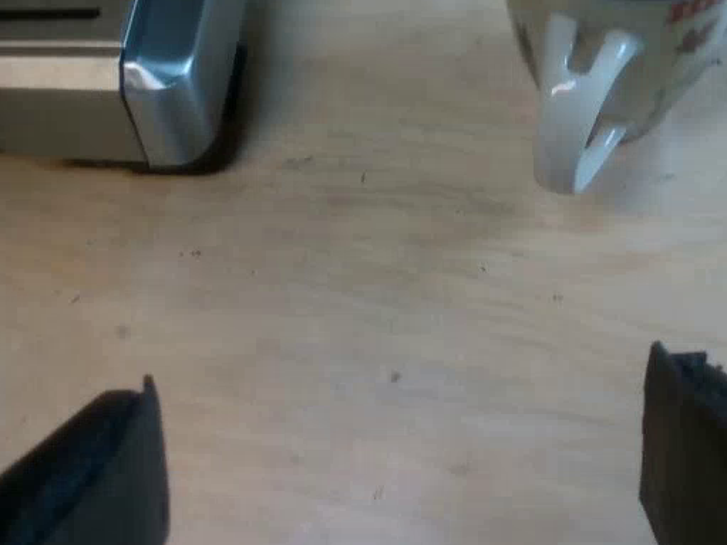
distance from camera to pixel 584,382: 29.7 cm
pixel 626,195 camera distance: 32.3 cm
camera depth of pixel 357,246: 33.3 cm
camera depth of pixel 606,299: 30.8 cm
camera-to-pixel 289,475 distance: 30.1 cm
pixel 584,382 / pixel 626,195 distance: 7.5 cm
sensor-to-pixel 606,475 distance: 28.3 cm
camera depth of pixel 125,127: 32.6 cm
